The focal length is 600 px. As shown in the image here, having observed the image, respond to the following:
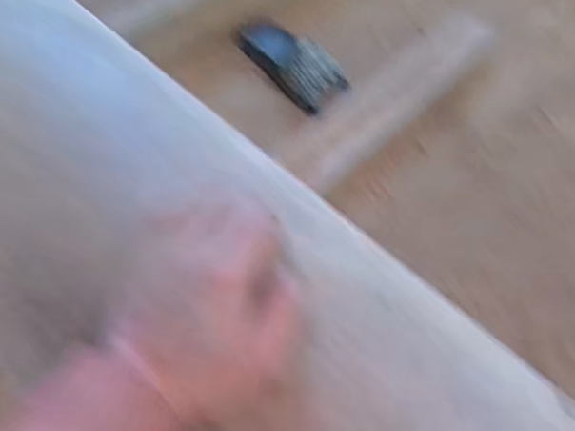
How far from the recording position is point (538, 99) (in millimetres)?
1037

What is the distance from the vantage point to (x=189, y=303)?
1.088 ft

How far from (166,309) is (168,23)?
782 mm

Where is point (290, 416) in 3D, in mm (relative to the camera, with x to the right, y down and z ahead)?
(2, 113, 340)

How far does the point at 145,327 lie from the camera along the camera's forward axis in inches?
12.89

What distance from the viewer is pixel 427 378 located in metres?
0.367

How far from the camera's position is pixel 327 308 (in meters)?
0.373

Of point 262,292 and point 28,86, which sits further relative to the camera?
point 28,86

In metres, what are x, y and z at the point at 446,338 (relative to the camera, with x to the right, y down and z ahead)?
(0.106, 0.082, 0.400)

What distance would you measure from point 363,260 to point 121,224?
0.172m

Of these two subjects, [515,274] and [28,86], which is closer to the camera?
[28,86]

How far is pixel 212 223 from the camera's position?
353 millimetres

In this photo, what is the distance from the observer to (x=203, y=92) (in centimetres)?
97.4

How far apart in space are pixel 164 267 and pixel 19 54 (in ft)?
0.933

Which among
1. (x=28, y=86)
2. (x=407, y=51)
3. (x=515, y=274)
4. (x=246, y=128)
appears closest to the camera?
(x=28, y=86)

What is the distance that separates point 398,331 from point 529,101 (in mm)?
779

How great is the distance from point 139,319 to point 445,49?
0.919 metres

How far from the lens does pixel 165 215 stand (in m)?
0.366

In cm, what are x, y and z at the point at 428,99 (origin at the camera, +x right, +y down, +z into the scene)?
(23.8, -19.4, 101.2)

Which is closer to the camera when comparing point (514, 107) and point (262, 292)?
point (262, 292)

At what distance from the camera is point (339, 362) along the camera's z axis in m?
0.354

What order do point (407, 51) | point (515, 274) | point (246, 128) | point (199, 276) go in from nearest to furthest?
point (199, 276)
point (515, 274)
point (246, 128)
point (407, 51)

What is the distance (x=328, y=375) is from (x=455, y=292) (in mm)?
533
